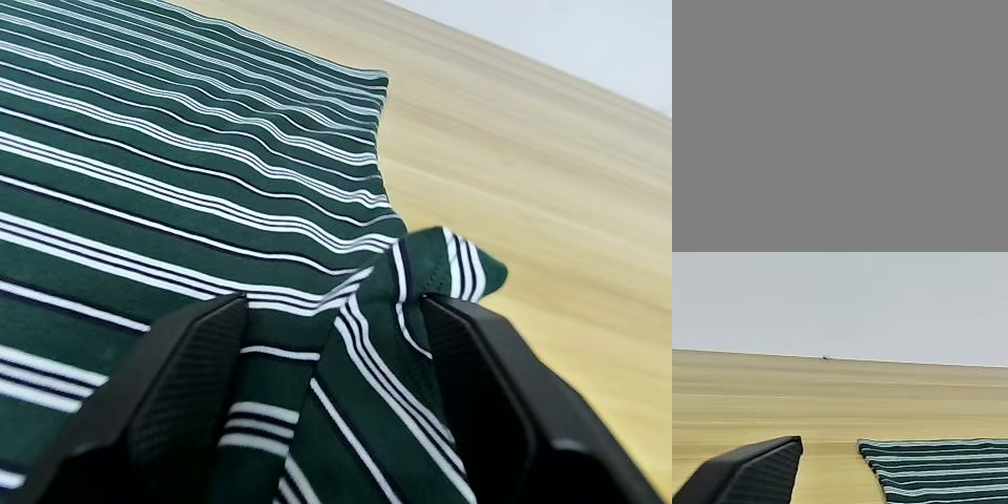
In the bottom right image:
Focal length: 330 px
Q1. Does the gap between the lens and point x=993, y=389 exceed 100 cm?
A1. No.

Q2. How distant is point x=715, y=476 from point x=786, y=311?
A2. It comes to 67.8 cm.

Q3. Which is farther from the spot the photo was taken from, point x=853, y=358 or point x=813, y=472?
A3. Probably point x=853, y=358.

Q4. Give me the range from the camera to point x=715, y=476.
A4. About 6.8 cm from the camera.

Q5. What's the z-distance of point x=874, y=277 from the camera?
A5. Maybe 70.5 cm.

